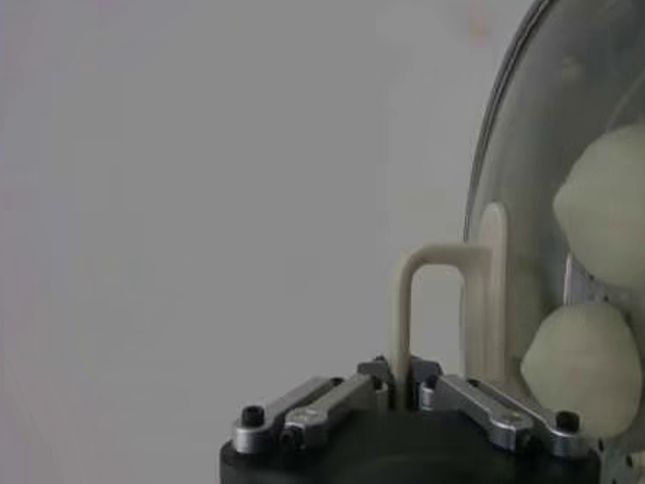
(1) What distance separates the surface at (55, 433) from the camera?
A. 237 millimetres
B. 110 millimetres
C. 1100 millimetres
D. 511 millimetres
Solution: D
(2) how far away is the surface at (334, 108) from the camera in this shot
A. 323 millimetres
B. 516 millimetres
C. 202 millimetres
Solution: B
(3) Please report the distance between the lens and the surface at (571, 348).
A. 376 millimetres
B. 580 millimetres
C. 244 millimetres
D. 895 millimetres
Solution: C
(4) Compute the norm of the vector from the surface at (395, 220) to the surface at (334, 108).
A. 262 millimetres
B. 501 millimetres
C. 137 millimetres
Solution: C
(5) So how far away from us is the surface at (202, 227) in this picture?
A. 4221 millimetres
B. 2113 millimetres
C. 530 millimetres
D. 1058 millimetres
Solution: C
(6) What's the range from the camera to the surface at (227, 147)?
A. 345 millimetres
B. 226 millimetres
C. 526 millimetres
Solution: C
